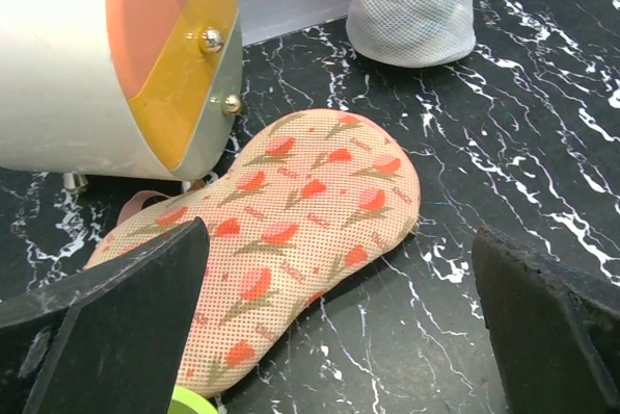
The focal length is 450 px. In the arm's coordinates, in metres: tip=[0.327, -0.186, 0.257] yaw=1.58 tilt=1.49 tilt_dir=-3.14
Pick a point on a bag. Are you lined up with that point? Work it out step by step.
Bag: pixel (410, 10)
Where the gripper would land if lowered straight down: (340, 386)
Gap right in the image ≈ 0.071 m
Gap up in the image ≈ 0.340 m
Image right, in the arm's axes = (cos(yaw), sin(yaw)) = (cos(1.58), sin(1.58)) = (-0.009, 1.000)
Image up, in the arm's axes = (-sin(yaw), cos(yaw)) = (-1.000, -0.009)
Move = gap right · image right + gap up · image up = 0.071 · (-0.009, 1.000) + 0.340 · (-1.000, -0.009) = (-0.341, 0.068) m
Goal = tip + move = (0.327, -0.186) + (-0.341, 0.068) = (-0.014, -0.118) m
Length of the move = √((-0.341)² + 0.068²) = 0.348 m
Lined up (within 0.02 m)? 0.348 ≥ 0.02, so no
